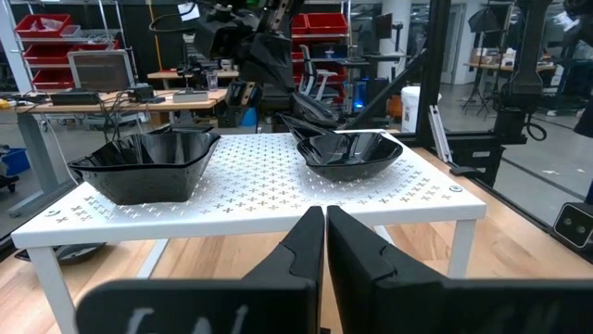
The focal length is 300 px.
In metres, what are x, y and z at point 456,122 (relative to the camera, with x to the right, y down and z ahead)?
(1.863, -0.555, 3.534)

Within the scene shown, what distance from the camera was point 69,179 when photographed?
2868mm

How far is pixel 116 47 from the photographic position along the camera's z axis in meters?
4.70

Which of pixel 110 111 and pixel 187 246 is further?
pixel 110 111

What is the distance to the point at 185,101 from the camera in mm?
1973

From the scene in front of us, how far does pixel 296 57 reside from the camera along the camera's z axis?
4.51 meters

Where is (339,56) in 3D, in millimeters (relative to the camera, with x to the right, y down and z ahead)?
(629, -1758, 4637)

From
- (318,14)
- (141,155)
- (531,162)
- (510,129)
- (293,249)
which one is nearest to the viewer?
(293,249)

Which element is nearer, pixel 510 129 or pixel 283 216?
pixel 283 216

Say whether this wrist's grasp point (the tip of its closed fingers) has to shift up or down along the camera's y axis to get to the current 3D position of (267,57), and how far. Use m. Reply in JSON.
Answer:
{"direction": "up", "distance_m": 0.166}

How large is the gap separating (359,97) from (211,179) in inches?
151.08

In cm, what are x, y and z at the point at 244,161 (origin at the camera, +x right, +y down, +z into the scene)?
(-5.5, -0.8, 30.3)

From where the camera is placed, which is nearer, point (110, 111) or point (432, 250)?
point (432, 250)

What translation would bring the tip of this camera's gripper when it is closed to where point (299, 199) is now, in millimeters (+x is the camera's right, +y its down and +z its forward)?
(-10, 3, 117)

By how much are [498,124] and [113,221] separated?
909mm

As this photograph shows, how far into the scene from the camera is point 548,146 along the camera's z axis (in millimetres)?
3412

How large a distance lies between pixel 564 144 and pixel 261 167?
4439 millimetres

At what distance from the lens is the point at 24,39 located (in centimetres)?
434.1

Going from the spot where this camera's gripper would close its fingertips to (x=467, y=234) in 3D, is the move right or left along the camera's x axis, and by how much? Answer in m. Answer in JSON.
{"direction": "right", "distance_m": 0.119}

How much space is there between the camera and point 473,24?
360.8 cm

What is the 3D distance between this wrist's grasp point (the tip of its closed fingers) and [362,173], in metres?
0.13

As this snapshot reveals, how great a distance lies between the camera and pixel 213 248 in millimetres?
401

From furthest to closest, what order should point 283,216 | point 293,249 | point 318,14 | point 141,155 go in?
point 318,14, point 141,155, point 283,216, point 293,249

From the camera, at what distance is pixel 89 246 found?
1.215 ft

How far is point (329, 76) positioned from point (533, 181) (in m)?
2.54

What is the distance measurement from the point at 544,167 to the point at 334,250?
3595mm

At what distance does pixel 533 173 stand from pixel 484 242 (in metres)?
2.85
